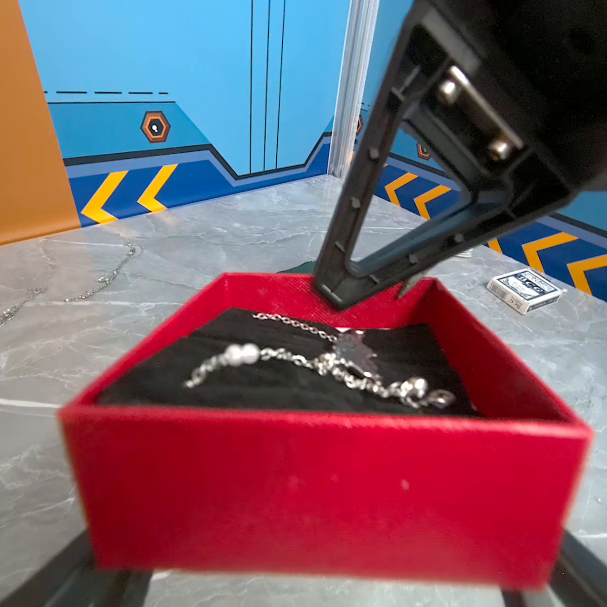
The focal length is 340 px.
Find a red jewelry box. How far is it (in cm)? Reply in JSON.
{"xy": [165, 513], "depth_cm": 5.6}
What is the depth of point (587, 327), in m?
0.48
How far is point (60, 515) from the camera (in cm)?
21.9
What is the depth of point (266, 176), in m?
0.75
